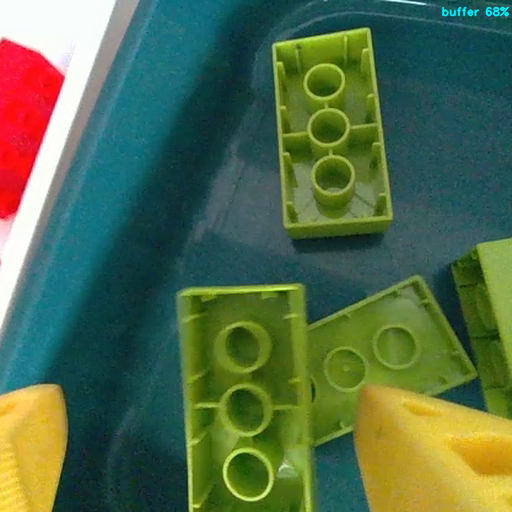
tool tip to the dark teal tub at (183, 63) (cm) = 10
